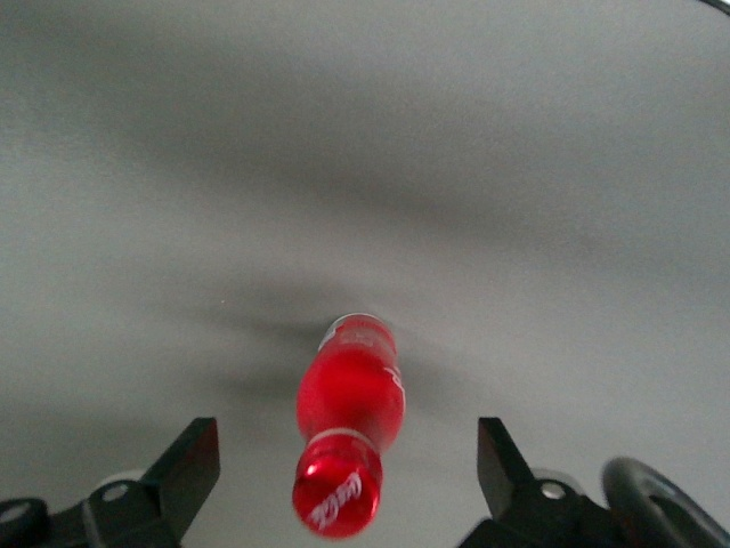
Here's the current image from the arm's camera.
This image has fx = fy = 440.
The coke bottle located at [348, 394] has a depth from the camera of 18 cm.
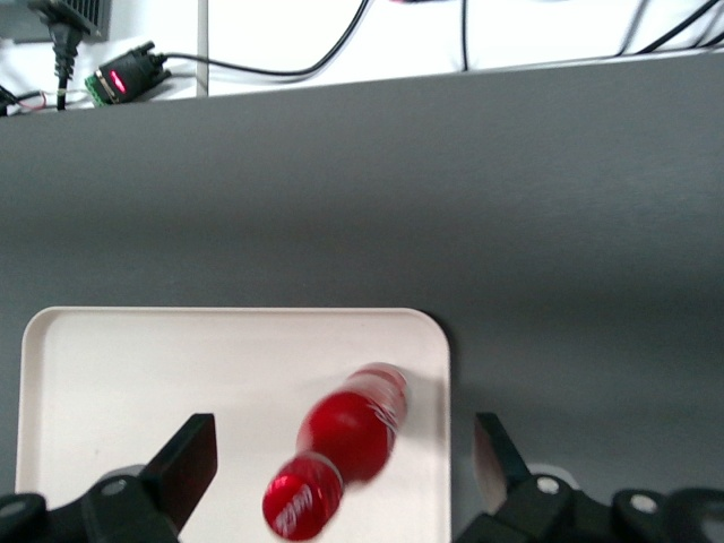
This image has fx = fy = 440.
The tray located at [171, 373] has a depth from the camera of 38 cm.
